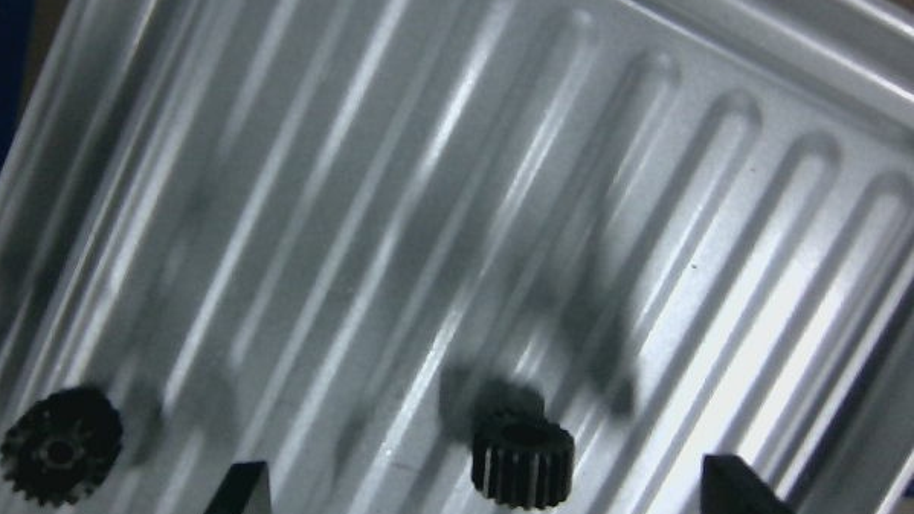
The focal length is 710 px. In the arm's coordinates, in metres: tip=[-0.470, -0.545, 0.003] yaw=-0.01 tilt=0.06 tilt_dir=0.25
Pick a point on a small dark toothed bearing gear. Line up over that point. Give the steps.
Small dark toothed bearing gear: at (61, 449)
Where the gripper would land: (481, 474)
Gap right in the image ~ -0.087 m
Gap up in the image ~ 0.015 m
Image right, in the arm's axes = (cos(yaw), sin(yaw)) = (cos(-0.01), sin(-0.01)) = (1.000, -0.010)
Image up, in the arm's axes = (-sin(yaw), cos(yaw)) = (0.010, 1.000)
Move = gap right * image right + gap up * image up = -0.087 * (1.000, -0.010) + 0.015 * (0.010, 1.000) = (-0.087, 0.016) m
Target = tip + move = (-0.470, -0.545) + (-0.087, 0.016) = (-0.557, -0.529) m
Length of the move = sqrt((-0.087)**2 + 0.016**2) = 0.088 m
Lined up before moving (within 0.02 m)? 0.088 >= 0.02, so no
